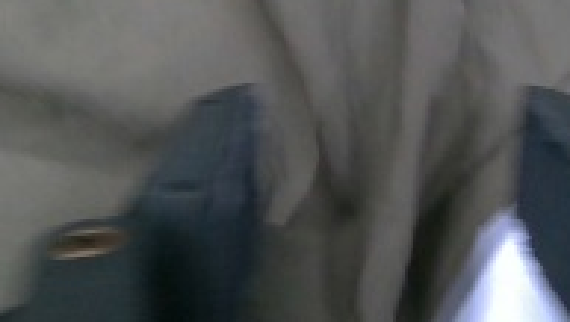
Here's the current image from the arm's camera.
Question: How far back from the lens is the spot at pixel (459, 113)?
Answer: It's 11.0 centimetres away.

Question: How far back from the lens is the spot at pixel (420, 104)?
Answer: It's 10.3 centimetres away.

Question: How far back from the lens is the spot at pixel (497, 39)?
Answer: It's 11.6 centimetres away.

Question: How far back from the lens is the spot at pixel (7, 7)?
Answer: It's 11.4 centimetres away.

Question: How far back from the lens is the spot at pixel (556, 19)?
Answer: It's 12.9 centimetres away.

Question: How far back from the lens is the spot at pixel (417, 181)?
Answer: It's 10.3 centimetres away.

